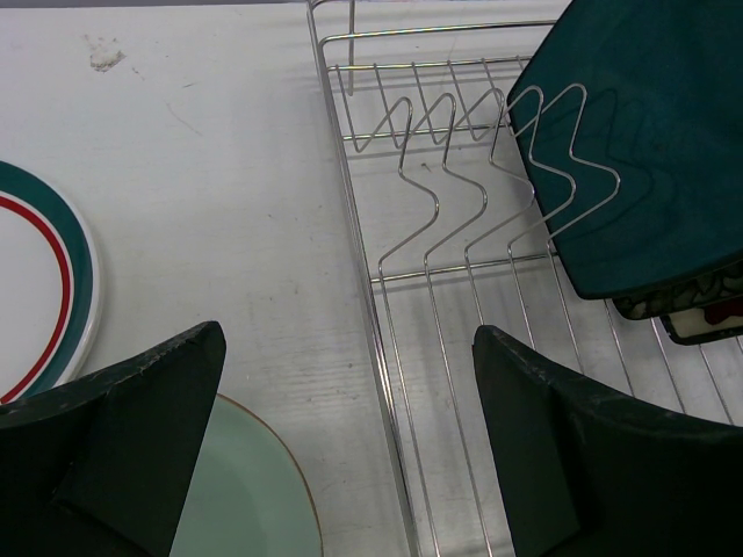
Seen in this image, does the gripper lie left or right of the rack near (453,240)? Left.
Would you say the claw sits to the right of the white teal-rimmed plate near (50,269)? Yes.
